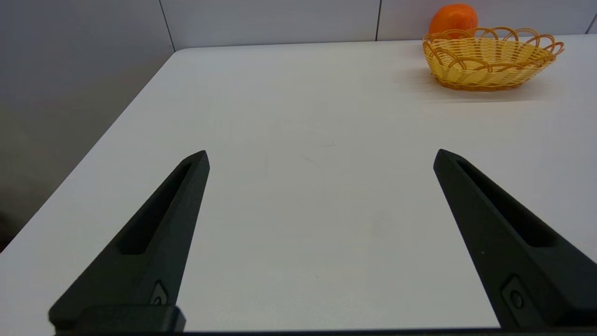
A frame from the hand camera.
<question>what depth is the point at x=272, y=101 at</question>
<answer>Approximately 416 mm.</answer>
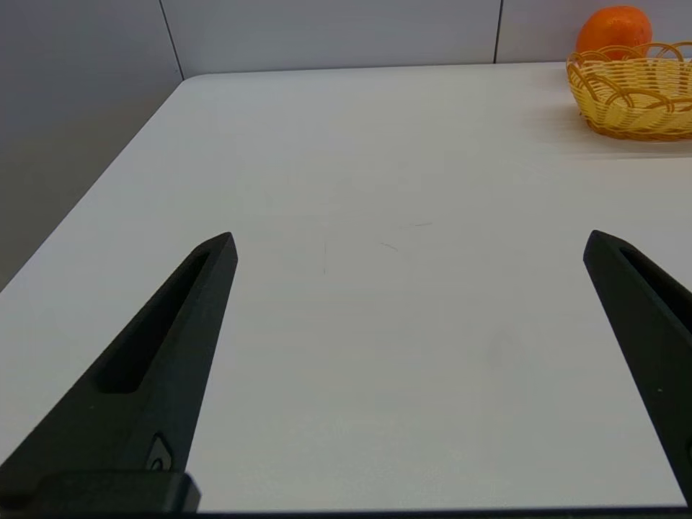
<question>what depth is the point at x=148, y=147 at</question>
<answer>Approximately 463 mm.</answer>
